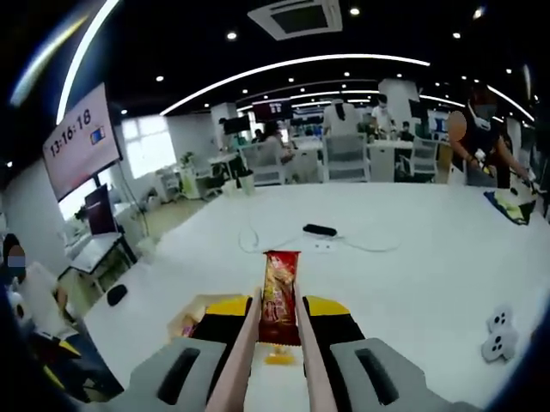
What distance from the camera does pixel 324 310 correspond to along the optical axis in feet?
0.259

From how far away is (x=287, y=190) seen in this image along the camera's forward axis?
3.309 feet

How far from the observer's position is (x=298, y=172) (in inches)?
103.14

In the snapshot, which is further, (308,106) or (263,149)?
(308,106)

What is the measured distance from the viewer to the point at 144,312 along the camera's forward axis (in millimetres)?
350

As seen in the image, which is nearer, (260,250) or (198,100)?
(260,250)

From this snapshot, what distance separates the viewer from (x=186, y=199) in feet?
13.382

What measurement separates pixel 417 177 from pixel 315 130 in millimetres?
4112

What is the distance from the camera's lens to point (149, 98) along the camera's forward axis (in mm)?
2941

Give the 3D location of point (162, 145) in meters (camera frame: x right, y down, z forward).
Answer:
(-3.374, -1.991, 4.306)

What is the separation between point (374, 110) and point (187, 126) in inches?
213.13

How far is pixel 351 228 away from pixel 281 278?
19.68 inches

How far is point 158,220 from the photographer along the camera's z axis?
3.225m

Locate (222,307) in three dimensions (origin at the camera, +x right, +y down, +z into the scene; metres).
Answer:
(-0.029, 0.050, 0.084)

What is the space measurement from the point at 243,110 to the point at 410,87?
552.3cm

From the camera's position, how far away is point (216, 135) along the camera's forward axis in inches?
228.93

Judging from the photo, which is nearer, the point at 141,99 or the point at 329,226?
the point at 329,226
